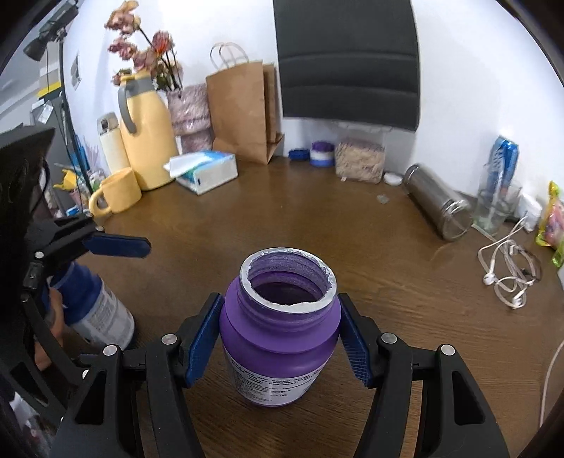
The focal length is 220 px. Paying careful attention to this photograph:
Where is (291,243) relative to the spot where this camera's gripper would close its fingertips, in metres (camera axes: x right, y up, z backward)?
(0.014, 0.030, -0.142)

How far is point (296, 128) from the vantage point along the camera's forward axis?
1.622 feet

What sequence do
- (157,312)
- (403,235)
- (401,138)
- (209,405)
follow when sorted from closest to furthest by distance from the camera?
(209,405) < (157,312) < (403,235) < (401,138)

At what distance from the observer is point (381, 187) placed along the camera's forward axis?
1.237ft

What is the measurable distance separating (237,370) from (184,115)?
0.617 m

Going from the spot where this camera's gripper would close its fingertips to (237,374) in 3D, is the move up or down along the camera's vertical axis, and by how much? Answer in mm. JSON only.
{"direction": "down", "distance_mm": 31}

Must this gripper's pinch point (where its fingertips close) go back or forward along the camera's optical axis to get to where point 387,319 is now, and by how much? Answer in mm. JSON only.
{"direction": "forward", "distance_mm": 47}

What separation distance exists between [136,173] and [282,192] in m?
0.369

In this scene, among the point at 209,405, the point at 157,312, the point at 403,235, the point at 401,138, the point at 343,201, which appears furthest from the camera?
the point at 401,138

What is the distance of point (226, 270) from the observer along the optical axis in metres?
0.244

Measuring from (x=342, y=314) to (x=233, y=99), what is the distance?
1.786ft

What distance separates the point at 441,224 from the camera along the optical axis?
9.38 inches

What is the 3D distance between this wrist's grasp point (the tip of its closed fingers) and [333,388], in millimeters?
89

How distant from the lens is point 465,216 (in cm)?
21.8

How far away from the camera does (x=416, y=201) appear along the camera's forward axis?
332 millimetres

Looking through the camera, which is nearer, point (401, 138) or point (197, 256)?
point (197, 256)

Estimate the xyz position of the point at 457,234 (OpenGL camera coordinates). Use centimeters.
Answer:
(25.6, 0.7, -23.4)

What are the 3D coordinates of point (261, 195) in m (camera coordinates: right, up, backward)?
(-0.032, 0.077, -0.377)

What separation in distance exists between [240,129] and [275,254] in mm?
492

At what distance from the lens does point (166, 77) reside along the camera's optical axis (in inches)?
16.03

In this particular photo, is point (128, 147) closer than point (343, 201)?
No

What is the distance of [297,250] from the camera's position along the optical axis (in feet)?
0.329

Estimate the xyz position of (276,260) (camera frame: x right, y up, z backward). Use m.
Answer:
(-0.002, -0.010, -0.102)

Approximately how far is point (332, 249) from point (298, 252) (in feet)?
0.549

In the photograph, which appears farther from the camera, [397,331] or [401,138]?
[401,138]

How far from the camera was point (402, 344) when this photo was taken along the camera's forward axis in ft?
0.211

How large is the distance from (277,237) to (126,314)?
8.12 inches
